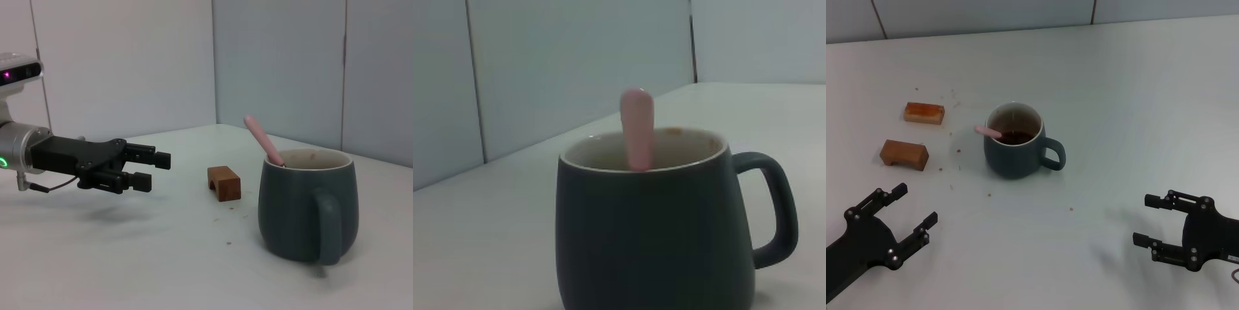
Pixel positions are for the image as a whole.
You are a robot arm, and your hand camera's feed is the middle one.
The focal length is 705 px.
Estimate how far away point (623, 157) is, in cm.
36.4
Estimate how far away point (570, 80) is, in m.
0.750
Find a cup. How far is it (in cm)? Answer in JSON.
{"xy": [658, 243], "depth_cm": 29.6}
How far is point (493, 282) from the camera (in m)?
0.410
